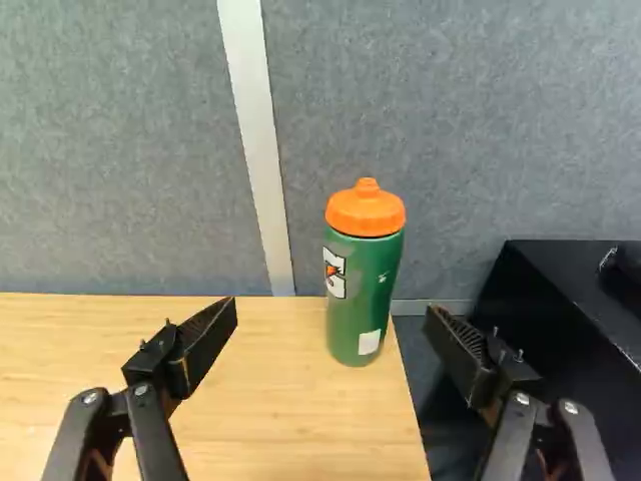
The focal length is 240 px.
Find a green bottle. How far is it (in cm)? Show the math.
Pixel: (362, 291)
Endpoints: (323, 269), (396, 274)
Size in the image = √((396 − 323)² + (274 − 269)²) = 73 px
Real size ≈ 6.8 cm
Depth = focal length × real size ÷ size in the image = 240 × 6.8 ÷ 73 = 22.4 cm
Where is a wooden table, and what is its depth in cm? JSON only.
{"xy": [269, 421], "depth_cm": 24.8}
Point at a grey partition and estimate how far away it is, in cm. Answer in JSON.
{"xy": [131, 141], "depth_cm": 28.9}
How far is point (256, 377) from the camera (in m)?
0.29
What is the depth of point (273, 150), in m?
0.30
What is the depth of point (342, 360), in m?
0.29
